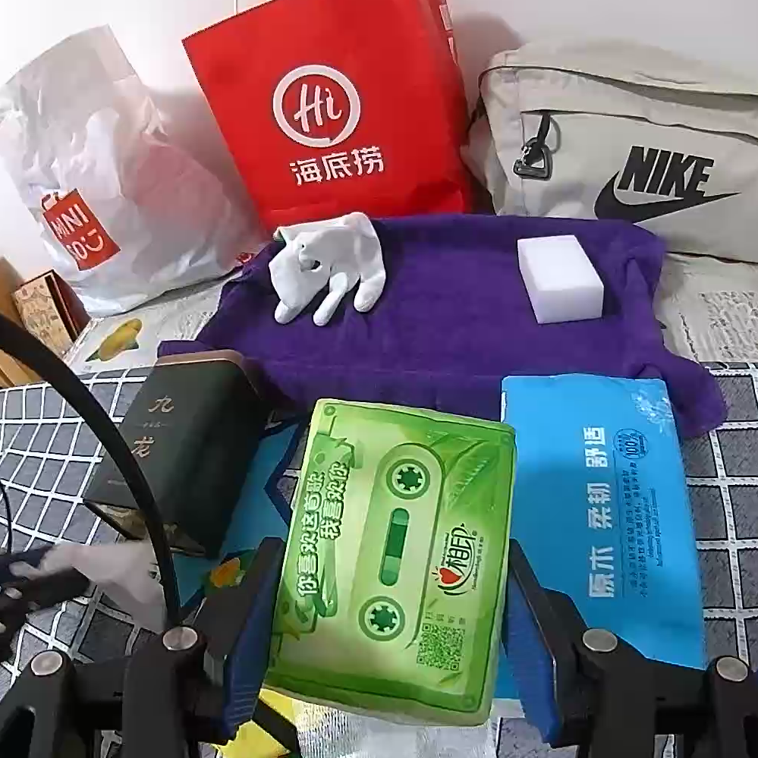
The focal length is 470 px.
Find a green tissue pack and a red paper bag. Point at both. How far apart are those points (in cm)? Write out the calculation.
Green tissue pack: pixel (400, 552), depth ~ 10.0 cm
Red paper bag: pixel (335, 96), depth ~ 33.3 cm
Offset across the image ~ 32.4 cm
Depth offset = 33.3 - 10.0 = 23.3 cm
Distance = sqrt(offset across the image**2 + depth offset**2) = sqrt(32.4**2 + 23.3**2) = 39.9 cm
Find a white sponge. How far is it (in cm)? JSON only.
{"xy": [559, 278], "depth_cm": 30.5}
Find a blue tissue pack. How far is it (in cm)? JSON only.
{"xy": [605, 514], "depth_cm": 16.8}
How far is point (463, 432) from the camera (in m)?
0.11
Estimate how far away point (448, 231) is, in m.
0.39
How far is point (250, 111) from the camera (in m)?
0.36
